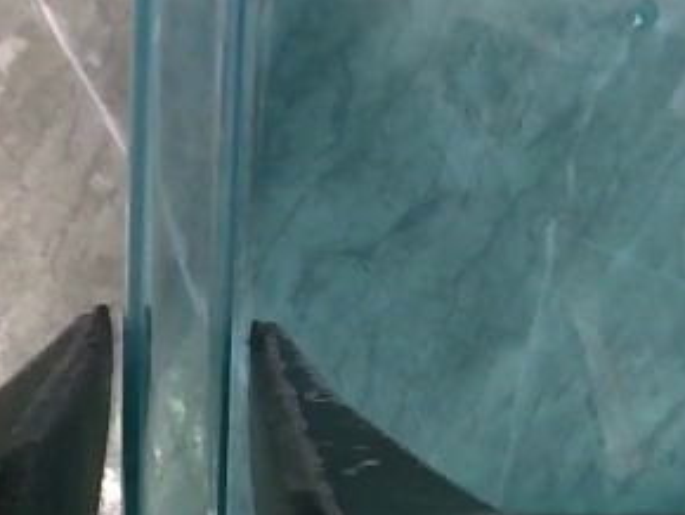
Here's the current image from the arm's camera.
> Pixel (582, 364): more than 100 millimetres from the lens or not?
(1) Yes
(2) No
1
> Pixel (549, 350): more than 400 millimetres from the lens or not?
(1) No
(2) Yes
1
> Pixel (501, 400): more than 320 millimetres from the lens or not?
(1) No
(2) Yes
1
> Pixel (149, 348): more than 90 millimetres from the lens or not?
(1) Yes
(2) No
1
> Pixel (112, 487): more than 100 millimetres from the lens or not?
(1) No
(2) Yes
2
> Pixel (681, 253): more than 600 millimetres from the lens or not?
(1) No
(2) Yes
1
